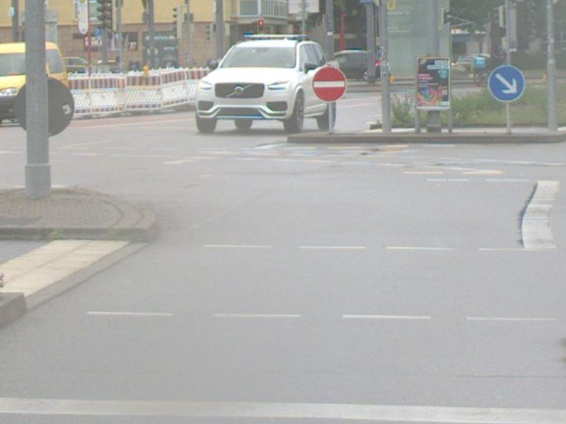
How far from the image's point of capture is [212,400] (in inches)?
496

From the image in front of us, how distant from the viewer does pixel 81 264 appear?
20113 millimetres

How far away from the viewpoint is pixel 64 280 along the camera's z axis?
1877cm

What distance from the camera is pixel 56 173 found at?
27382mm

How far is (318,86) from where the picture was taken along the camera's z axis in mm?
53750

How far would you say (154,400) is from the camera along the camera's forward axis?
494 inches

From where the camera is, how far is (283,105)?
53.8 m

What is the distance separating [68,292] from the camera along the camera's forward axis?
1774cm

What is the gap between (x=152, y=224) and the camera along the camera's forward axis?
22.6 meters
